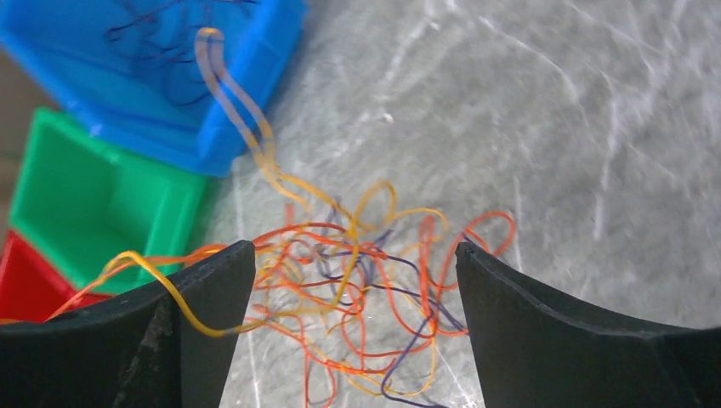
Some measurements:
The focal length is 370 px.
i need the depth for the spot at column 442, row 93
A) 47cm
B) 156cm
C) 85cm
D) 26cm
D) 26cm
From where this photo was taken, how far away is the spot at column 415, row 127?
A) 26cm
B) 37cm
A) 26cm
depth from camera for the spot at column 215, row 379
A) 6cm
B) 11cm
C) 3cm
D) 20cm
B) 11cm
Roughly how far is the spot at column 442, row 93 from the spot at column 94, row 251 in the actual scene?
A) 97cm
B) 163cm
C) 35cm
D) 58cm
C) 35cm
Which sits in front relative to the camera, the spot at column 526, row 209 or the spot at column 94, row 251?
A) the spot at column 94, row 251
B) the spot at column 526, row 209
B) the spot at column 526, row 209
